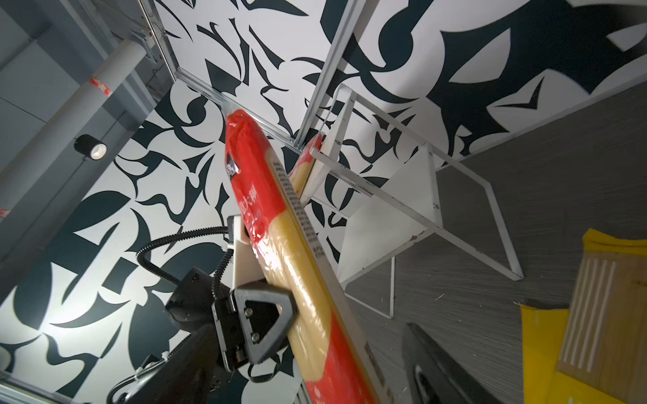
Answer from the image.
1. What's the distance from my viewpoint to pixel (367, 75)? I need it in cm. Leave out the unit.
55.0
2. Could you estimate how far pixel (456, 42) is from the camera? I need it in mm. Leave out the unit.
412
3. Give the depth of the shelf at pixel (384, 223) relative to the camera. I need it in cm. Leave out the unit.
44.1
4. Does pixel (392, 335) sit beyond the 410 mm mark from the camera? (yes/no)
Yes.
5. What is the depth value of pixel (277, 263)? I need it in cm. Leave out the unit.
18.3
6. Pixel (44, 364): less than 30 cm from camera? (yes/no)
No.
